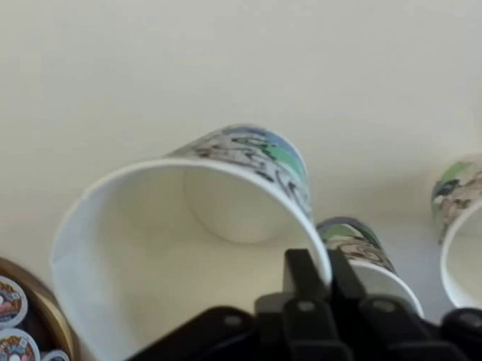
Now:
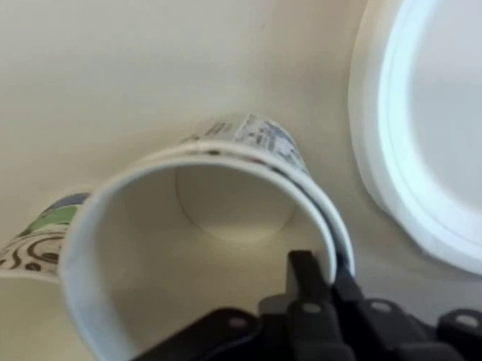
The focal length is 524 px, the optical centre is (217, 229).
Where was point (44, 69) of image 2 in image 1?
[322, 131]
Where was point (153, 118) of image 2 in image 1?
[395, 164]
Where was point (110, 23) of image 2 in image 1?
[373, 99]
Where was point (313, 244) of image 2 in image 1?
moved
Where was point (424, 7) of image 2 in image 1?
out of view
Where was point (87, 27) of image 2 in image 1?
[356, 103]
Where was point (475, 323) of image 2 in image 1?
on the gripper
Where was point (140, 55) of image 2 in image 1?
[392, 120]
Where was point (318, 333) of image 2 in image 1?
on the gripper
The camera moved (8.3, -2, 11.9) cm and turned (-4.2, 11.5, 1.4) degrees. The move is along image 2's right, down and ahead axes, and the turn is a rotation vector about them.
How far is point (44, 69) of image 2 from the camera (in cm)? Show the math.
Match in image 1: (322, 131)
Lens distortion: small
Corrected for the turn = (322, 131) rotated by (4.2, -11.5, -1.4) degrees = (213, 92)
Shift in x = 213 − 44 = 169 px
Pixels from centre = 213 − 217 = -4 px
Depth = (focal length × move right − pixels from centre × move ahead) / shift = (524 × 8.3 − (-4) × 11.9) / 169 = (4349.2 − (-47.6)) / 169 = 4396.8 / 169 = 26.0 cm
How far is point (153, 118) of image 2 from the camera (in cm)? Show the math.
Match in image 1: (395, 164)
Lens distortion: small
Corrected for the turn = (395, 164) rotated by (4.2, -11.5, -1.4) degrees = (283, 125)
Shift in x = 283 − 153 = 130 px
Pixels from centre = 283 − 217 = 66 px
Depth = (focal length × move right − pixels from centre × move ahead) / shift = (524 × 8.3 − 66 × 11.9) / 130 = (4349.2 − 785.4) / 130 = 3563.8 / 130 = 27.4 cm
